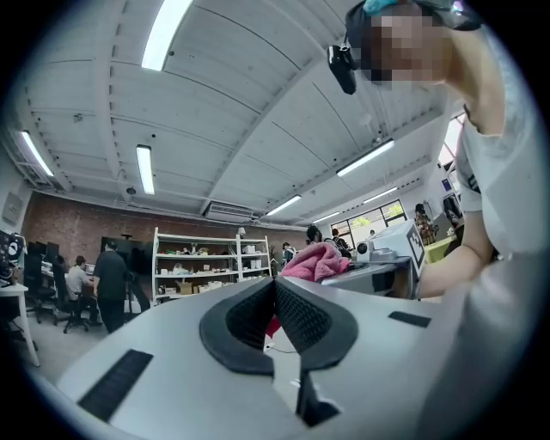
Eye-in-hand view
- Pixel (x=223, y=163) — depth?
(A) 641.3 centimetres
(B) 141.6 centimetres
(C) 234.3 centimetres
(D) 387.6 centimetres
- C
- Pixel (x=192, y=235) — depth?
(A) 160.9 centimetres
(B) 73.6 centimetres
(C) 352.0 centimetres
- C
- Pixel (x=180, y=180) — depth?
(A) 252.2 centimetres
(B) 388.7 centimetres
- A
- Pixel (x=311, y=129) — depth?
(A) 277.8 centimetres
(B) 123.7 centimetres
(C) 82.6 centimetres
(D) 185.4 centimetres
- D
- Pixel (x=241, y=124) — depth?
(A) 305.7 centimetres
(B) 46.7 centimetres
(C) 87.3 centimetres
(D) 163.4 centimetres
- D
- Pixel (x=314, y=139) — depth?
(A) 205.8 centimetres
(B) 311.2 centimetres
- A
